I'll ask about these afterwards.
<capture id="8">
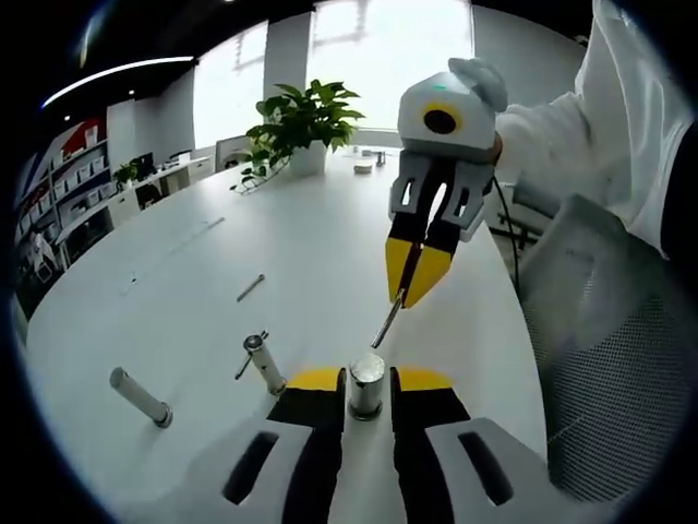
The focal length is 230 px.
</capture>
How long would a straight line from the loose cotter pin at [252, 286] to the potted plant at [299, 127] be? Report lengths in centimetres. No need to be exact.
approximately 61 cm

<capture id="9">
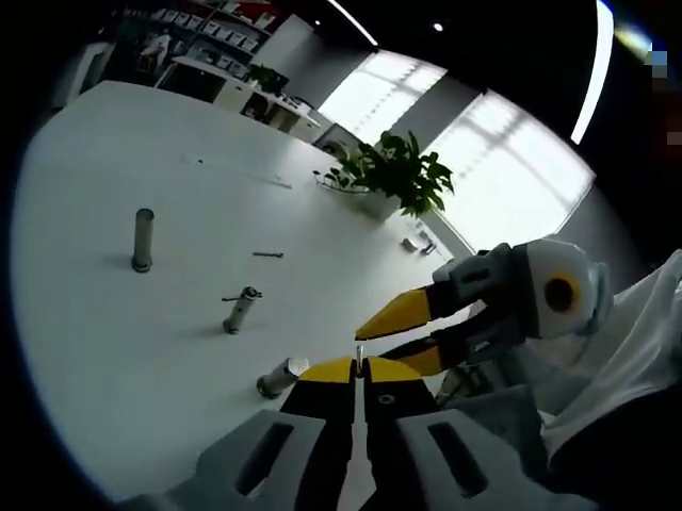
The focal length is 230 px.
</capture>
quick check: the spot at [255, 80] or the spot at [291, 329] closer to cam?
the spot at [291, 329]

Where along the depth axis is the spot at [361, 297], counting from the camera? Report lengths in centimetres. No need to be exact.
approximately 41 cm

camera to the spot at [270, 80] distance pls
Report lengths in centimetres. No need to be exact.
approximately 244 cm

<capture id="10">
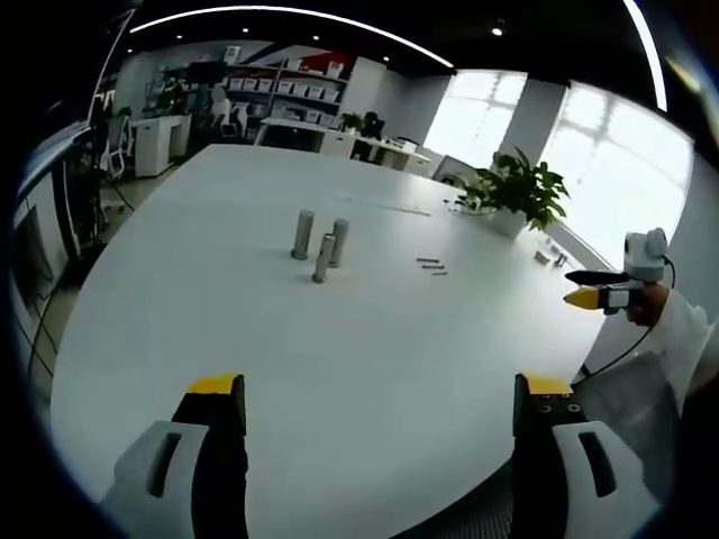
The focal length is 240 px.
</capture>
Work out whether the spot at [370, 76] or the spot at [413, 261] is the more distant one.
the spot at [370, 76]

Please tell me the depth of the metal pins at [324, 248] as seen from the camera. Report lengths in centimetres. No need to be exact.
approximately 26 cm

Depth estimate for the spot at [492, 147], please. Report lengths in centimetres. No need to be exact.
approximately 274 cm

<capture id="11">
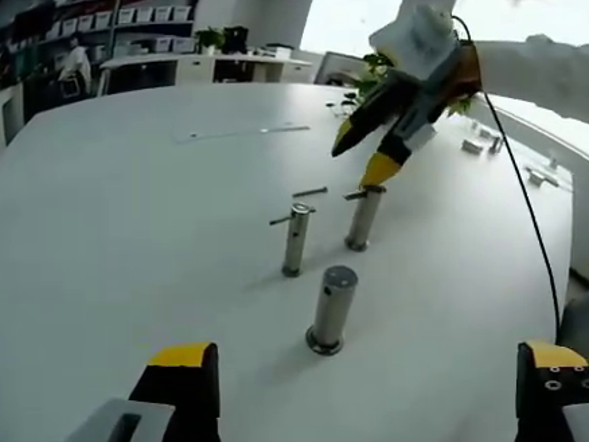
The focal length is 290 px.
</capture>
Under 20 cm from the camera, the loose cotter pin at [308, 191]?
no

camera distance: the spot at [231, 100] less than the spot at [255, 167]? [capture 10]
no

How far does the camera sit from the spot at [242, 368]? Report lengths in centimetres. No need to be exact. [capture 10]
approximately 17 cm

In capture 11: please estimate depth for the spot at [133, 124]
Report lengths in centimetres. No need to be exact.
approximately 52 cm

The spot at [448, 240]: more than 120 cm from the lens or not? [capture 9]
yes

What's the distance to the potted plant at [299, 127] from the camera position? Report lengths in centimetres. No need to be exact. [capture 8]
approximately 63 cm

